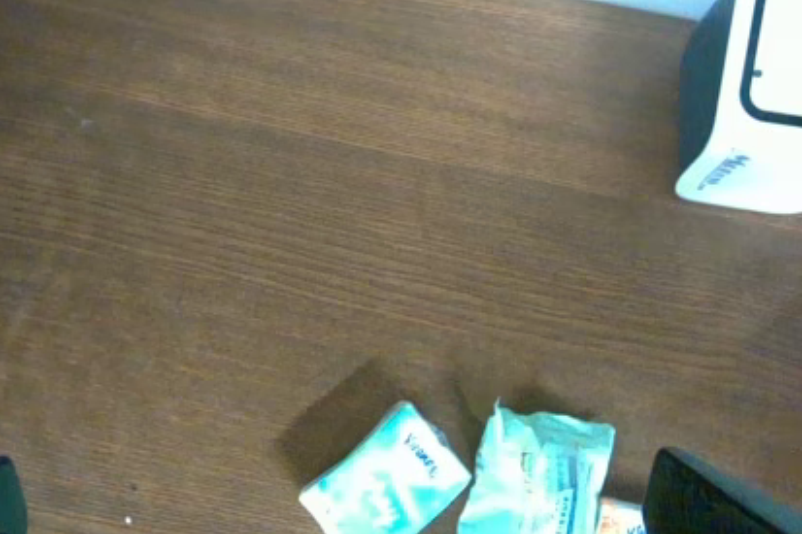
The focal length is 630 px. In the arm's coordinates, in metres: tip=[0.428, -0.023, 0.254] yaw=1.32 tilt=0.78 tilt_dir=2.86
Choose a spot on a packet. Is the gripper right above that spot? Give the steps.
Packet: at (383, 494)
Where the gripper would land: (324, 482)
Gap right in the picture ≈ 0.030 m
Gap up in the picture ≈ -0.005 m
Picture right, in the arm's axes = (cos(yaw), sin(yaw)) = (cos(1.32), sin(1.32)) = (0.248, 0.969)
Picture up, in the arm's axes = (-sin(yaw), cos(yaw)) = (-0.969, 0.248)
Move = gap right * picture right + gap up * picture up = 0.030 * (0.248, 0.969) + (-0.005) * (-0.969, 0.248) = (0.012, 0.028) m
Target = tip + move = (0.428, -0.023) + (0.012, 0.028) = (0.440, 0.005) m
Length of the move = sqrt(0.012^2 + 0.028^2) = 0.030 m
Lined up (within 0.02 m)? 0.030 >= 0.02, so no
